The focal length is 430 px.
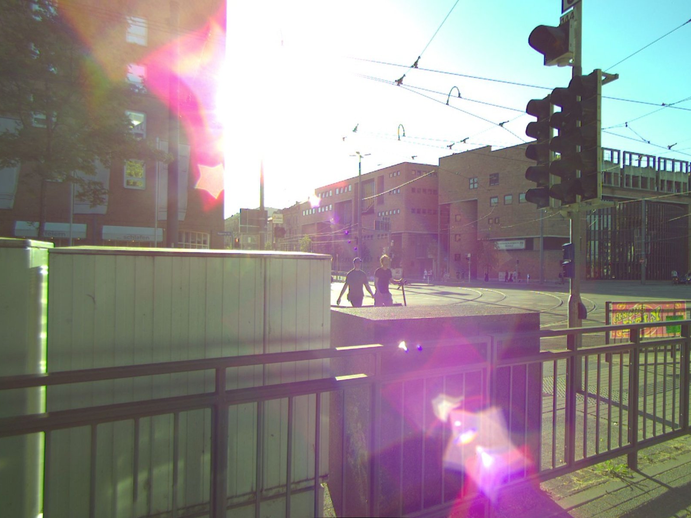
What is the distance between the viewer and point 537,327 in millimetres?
10917

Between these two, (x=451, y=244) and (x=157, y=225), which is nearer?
(x=157, y=225)

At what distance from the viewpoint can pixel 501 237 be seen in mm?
66333

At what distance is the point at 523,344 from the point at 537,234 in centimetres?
5120

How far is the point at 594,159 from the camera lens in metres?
4.39

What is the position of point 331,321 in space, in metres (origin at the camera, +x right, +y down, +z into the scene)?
(-0.37, 1.66, 11.63)

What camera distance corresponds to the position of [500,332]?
10.1 meters

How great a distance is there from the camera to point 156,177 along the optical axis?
2210 cm

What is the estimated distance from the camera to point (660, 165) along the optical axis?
6978 cm

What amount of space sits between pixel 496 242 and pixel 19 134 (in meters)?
58.7

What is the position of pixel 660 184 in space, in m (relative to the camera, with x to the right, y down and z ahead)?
(53.27, -12.02, 69.72)

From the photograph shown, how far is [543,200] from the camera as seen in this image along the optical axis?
5.14 m

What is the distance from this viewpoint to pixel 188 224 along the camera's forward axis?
2718 cm

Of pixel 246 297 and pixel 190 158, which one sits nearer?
pixel 246 297

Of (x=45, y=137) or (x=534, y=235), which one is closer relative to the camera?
(x=45, y=137)

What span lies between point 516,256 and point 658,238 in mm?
26570

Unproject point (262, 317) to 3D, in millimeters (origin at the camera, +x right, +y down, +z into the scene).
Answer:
(-2471, 1679, 12883)

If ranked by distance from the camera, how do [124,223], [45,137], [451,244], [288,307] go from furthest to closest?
[451,244] → [124,223] → [45,137] → [288,307]

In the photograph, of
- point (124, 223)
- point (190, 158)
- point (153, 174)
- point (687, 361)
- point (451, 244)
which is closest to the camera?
point (687, 361)

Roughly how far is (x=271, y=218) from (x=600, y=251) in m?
63.2

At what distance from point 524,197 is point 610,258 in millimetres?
69535

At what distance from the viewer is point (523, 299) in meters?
19.6

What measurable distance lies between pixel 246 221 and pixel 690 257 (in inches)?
3091
